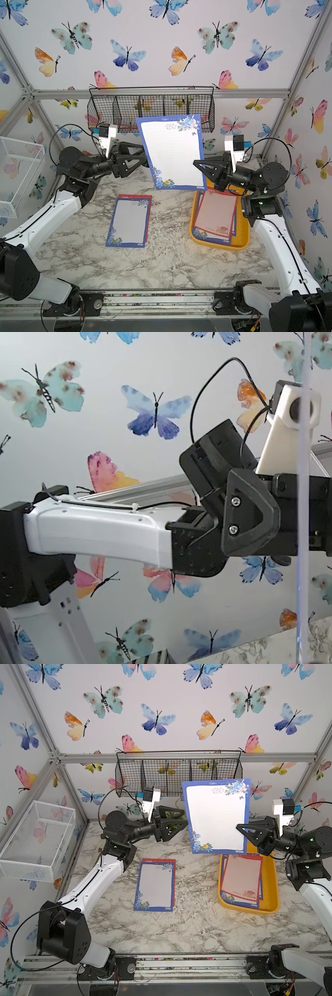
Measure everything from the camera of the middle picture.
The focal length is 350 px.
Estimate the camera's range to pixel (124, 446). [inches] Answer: 32
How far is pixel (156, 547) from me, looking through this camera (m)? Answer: 0.41
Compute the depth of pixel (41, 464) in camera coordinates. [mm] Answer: 834
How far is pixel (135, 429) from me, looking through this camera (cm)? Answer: 81
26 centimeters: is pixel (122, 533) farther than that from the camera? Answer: Yes.
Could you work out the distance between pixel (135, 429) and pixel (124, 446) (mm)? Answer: 41
